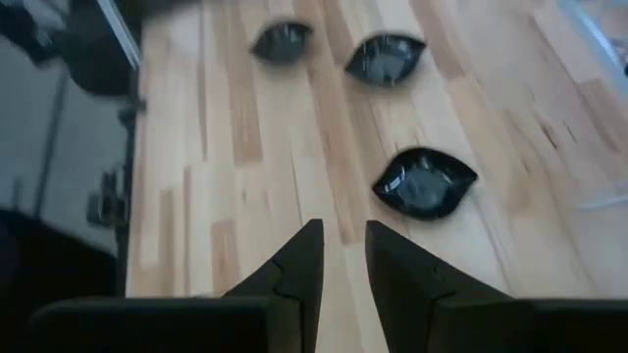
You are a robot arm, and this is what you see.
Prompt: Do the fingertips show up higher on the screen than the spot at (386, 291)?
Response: Yes.

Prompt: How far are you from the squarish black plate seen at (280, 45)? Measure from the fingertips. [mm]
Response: 442 millimetres.

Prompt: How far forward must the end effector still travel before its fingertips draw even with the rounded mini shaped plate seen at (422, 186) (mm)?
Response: 230 millimetres.

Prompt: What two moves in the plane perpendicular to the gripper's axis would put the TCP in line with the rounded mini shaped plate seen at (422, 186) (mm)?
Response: Right 108 millimetres, down 77 millimetres.

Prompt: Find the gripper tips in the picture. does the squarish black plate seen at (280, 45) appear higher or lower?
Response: Higher.

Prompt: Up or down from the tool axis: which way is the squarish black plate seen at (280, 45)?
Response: Up.

